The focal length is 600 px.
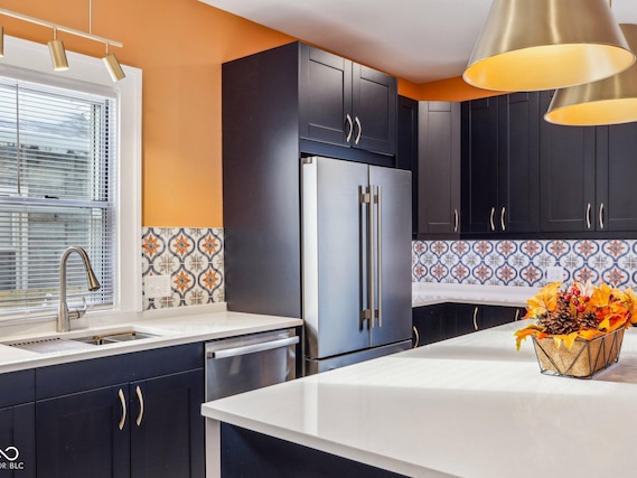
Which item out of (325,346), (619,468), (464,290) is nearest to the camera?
(619,468)

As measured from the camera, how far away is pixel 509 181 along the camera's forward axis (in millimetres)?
4309

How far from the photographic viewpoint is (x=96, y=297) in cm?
298

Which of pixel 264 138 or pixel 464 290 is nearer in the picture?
pixel 264 138

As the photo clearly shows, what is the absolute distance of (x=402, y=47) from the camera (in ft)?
14.2

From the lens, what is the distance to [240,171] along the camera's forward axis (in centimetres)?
347

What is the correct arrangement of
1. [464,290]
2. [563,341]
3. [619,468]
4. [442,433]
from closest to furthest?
[619,468] → [442,433] → [563,341] → [464,290]

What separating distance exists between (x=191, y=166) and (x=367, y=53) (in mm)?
1760

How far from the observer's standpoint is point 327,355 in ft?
10.4

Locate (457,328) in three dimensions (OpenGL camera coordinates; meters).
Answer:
(1.00, -0.65, -4.30)

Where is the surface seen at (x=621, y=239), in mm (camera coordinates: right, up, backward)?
(1998, 0, -3889)

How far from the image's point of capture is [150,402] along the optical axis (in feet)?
8.02

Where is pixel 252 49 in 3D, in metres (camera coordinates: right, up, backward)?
(-0.42, 1.20, -3.79)

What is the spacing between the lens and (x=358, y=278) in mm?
3363

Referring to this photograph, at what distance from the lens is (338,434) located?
1207 millimetres

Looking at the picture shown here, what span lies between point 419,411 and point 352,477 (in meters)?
0.25

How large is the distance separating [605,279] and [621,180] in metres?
0.78

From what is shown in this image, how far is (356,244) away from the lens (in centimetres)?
334

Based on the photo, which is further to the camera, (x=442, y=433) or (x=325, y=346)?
(x=325, y=346)

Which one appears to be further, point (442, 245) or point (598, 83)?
point (442, 245)

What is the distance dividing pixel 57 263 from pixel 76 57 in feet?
3.24

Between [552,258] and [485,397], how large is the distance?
327 cm

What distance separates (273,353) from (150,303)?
726 mm
